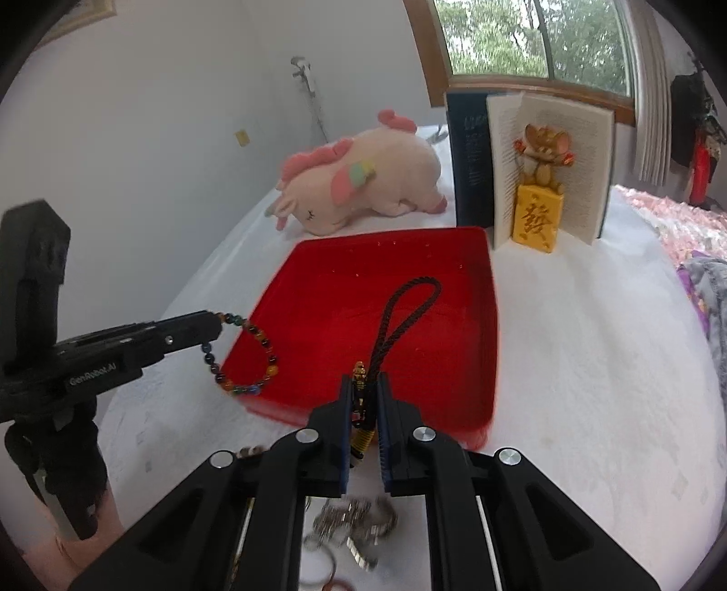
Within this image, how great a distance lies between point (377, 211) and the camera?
1.568 feet

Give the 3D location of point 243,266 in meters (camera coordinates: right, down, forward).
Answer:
(-0.240, -0.088, 0.521)

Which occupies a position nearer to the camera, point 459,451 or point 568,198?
point 459,451

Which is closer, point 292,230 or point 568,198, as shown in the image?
point 568,198

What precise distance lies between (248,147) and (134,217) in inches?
30.67

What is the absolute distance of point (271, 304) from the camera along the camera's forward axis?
332mm

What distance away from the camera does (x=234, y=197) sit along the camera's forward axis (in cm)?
132.0

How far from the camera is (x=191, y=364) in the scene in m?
0.374

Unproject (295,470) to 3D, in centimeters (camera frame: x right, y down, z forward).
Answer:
(-1.8, 4.2, 6.3)

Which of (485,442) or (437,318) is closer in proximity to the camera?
(485,442)

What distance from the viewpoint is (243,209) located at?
1.392 m

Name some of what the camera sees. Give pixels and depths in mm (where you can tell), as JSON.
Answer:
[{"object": "white bed", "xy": [591, 364], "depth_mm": 206}, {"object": "red tray", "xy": [489, 318]}, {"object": "dark cord", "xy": [400, 314]}, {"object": "bead bracelet", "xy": [246, 353]}, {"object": "open book", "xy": [589, 179]}, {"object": "gold charm", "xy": [360, 380], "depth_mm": 119}]

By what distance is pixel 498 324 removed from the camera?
0.640 ft

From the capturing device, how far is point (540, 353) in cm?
23.8

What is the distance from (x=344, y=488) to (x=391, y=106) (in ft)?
6.195

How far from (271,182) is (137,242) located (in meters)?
0.911

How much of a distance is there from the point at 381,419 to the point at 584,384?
0.234m

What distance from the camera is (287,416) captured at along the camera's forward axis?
0.763 ft
